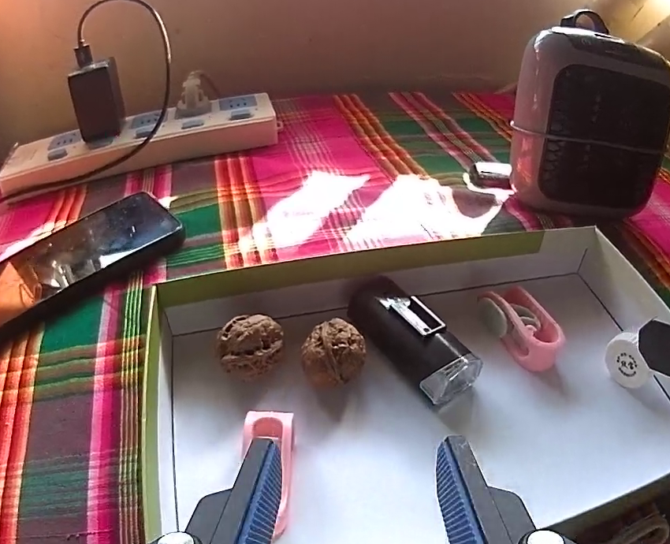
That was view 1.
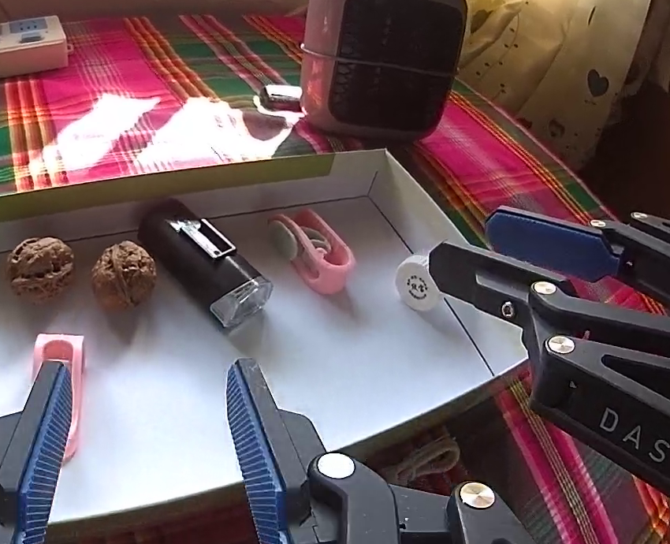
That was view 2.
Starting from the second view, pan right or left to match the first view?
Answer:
left
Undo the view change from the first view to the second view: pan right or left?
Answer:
left
